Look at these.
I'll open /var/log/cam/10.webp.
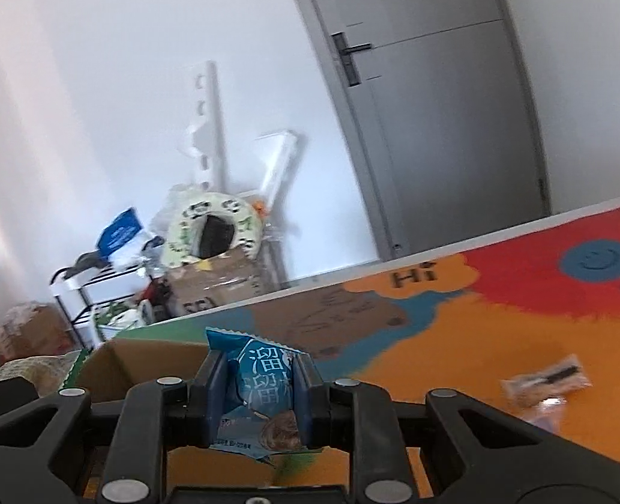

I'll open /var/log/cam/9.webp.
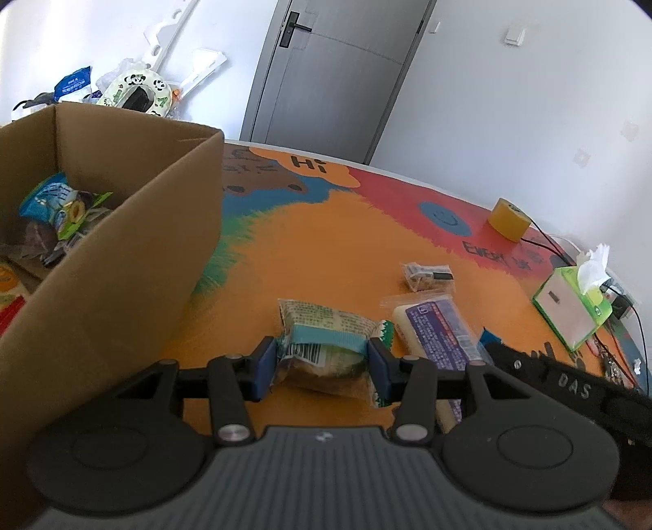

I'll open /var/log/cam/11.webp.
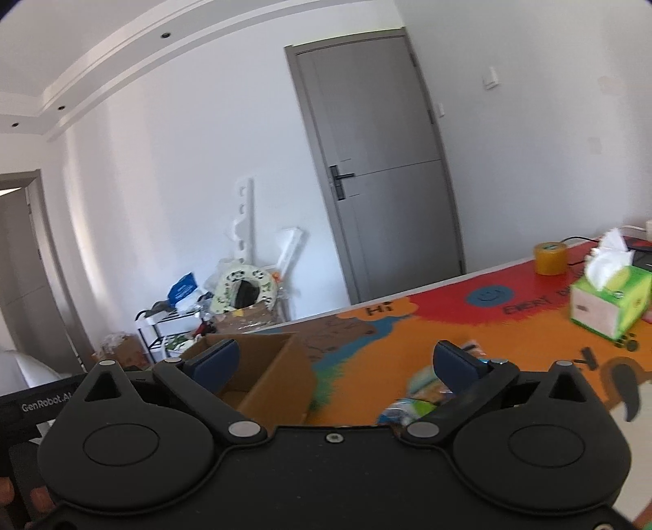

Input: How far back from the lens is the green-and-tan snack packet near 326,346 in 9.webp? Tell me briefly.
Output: About 0.14 m.
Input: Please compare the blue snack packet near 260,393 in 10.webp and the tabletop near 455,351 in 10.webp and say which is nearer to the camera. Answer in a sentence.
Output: The blue snack packet is nearer.
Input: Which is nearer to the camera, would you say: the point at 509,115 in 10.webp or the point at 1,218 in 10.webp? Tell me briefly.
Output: Going with the point at 509,115 in 10.webp.
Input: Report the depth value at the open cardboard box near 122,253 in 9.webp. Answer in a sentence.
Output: The camera is 0.08 m from the open cardboard box near 122,253 in 9.webp.
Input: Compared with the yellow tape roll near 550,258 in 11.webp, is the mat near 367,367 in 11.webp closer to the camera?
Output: yes
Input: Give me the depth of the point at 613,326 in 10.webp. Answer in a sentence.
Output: That's 0.31 m.
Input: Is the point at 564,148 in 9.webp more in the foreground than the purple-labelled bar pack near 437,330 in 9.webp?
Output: no
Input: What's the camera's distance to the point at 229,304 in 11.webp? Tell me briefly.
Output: Approximately 1.74 m.
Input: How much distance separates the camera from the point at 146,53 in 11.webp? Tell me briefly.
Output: Around 1.46 m.
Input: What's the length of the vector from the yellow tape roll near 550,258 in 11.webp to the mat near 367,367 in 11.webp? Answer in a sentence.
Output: It comes to 0.42 m.
